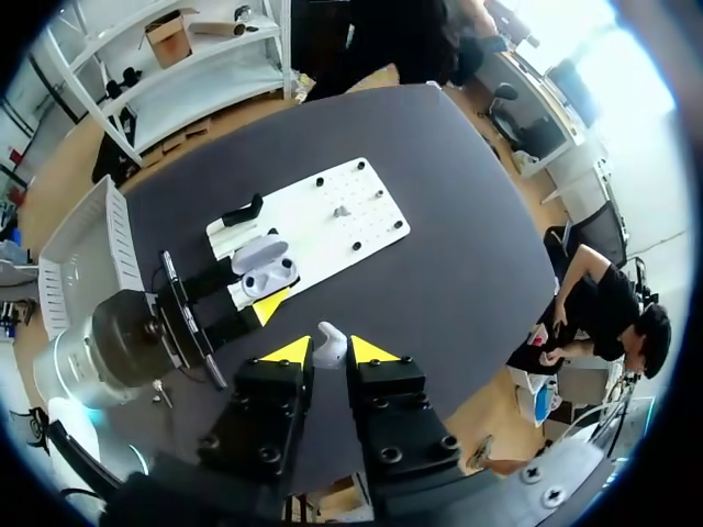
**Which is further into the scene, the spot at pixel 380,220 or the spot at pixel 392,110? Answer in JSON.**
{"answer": "spot at pixel 392,110"}

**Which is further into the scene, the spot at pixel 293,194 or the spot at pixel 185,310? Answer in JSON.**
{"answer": "spot at pixel 293,194"}

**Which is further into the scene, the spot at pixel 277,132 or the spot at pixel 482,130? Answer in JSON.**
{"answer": "spot at pixel 482,130"}

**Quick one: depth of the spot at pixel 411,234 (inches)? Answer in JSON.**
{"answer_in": 14.8}

